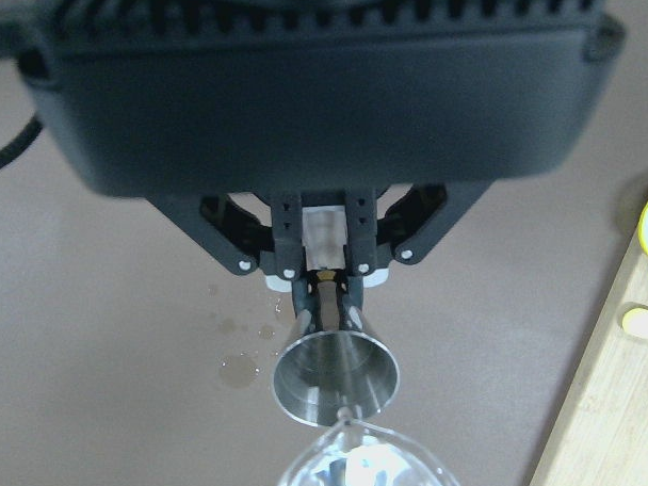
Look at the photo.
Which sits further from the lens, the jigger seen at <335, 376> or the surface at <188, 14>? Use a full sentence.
Of the surface at <188, 14> and the jigger seen at <335, 376>, the one sitting further away is the jigger seen at <335, 376>.
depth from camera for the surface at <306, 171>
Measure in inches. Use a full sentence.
In camera coordinates, the surface at <306, 171> has a depth of 3.4 in.
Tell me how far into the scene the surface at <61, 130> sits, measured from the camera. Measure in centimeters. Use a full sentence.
The distance between the lens and the surface at <61, 130> is 8.1 cm.
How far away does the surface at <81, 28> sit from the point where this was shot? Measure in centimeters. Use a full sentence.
Seen from the camera, the surface at <81, 28> lies at a depth of 7.1 cm.
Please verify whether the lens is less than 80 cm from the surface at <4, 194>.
yes
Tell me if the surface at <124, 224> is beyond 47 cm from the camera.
no
